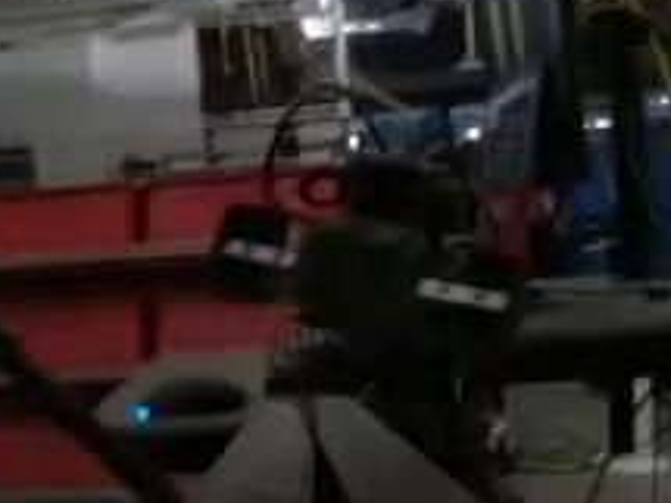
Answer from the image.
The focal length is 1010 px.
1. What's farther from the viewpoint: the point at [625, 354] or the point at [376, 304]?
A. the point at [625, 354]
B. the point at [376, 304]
A
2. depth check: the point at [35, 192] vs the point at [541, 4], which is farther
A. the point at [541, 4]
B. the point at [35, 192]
B
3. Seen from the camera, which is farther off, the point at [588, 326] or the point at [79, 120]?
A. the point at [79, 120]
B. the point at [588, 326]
A
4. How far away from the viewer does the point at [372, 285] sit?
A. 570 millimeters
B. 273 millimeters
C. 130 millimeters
A
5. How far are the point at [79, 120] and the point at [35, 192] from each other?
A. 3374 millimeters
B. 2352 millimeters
B
